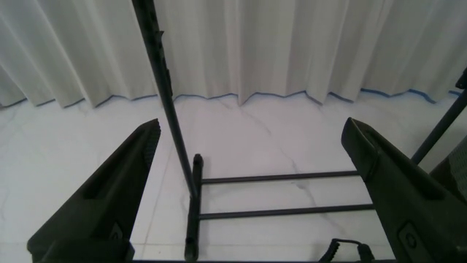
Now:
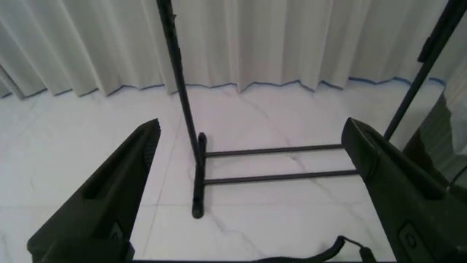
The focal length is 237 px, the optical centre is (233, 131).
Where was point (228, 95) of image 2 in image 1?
[228, 107]
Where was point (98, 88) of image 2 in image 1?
[84, 98]
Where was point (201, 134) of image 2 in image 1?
[197, 155]
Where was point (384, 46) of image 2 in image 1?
[402, 56]
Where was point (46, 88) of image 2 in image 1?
[26, 98]
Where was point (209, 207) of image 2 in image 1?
[204, 248]
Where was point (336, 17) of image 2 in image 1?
[349, 24]
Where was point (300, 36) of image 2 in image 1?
[309, 44]
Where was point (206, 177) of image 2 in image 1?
[202, 211]
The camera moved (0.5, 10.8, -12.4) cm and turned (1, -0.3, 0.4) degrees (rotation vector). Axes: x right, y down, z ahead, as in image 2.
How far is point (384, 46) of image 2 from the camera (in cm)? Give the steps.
Match in image 1: (402, 56)
Lens distortion: small
Without the rotation = (402, 56) rotated by (-1, 0.3, -0.4) degrees = (402, 59)
Disparity in x = 402 - 384 = 18 px
Pixels from centre = 402 - 233 = 169 px
Depth = (focal length * move right - pixels from centre * move ahead) / disparity = (237 * 0.5 - 169 * (-12.4)) / 18 = (118.5 - (-2095.6)) / 18 = 2214.1 / 18 = 123.0 cm
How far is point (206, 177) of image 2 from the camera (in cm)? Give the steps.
Match in image 1: (202, 211)
Lens distortion: small
Without the rotation = (202, 211) rotated by (-1, 0.3, -0.4) degrees = (204, 216)
Disparity in y = 216 - 177 = 39 px
Pixels from centre = 216 - 131 = 85 px
Depth = (focal length * move down - pixels from centre * move ahead) / disparity = (237 * 10.8 - 85 * (-12.4)) / 39 = (2559.6 - (-1054)) / 39 = 3613.6 / 39 = 92.7 cm
